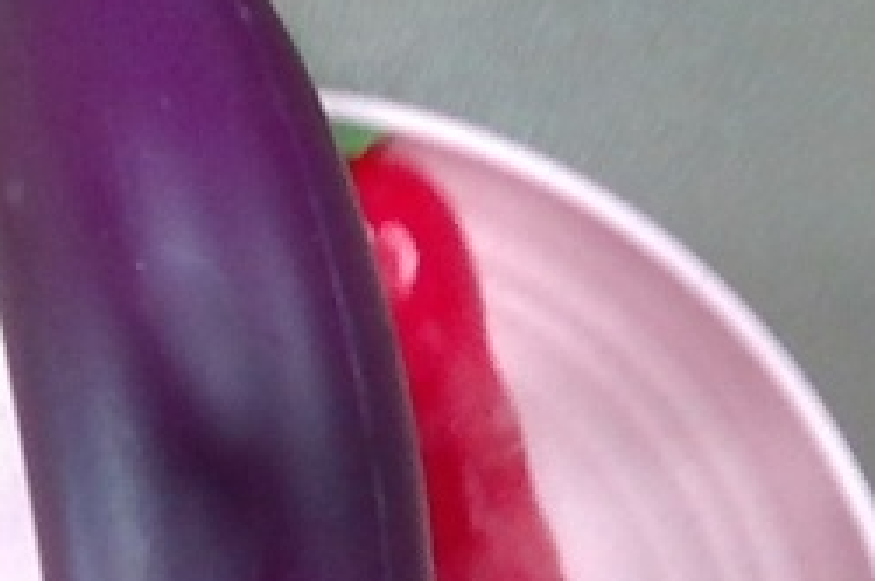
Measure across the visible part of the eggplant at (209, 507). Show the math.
Actual span ≈ 3.7 cm
Opposite edges: (36, 527), (422, 483)
Span in the image = √((422 − 36)² + (527 − 483)²) = 388 px
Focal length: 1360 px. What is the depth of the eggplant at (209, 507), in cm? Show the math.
Distance = focal length × actual span / span in the image = 1360 × 3.7 / 388 = 13.0 cm
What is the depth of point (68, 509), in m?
0.125
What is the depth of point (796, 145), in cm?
21.5
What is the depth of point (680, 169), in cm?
21.5
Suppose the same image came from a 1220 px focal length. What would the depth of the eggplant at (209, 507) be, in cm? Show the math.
Distance = focal length × actual span / span in the image = 1220 × 3.7 / 388 = 11.6 cm
